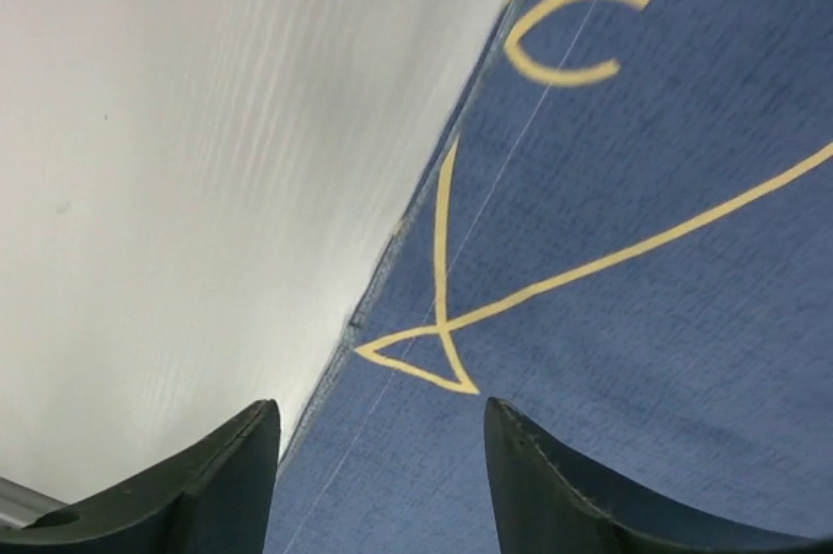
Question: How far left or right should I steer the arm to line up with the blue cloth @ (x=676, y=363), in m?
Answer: 0.108 m to the right

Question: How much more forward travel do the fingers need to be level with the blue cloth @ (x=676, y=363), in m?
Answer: Approx. 0.045 m

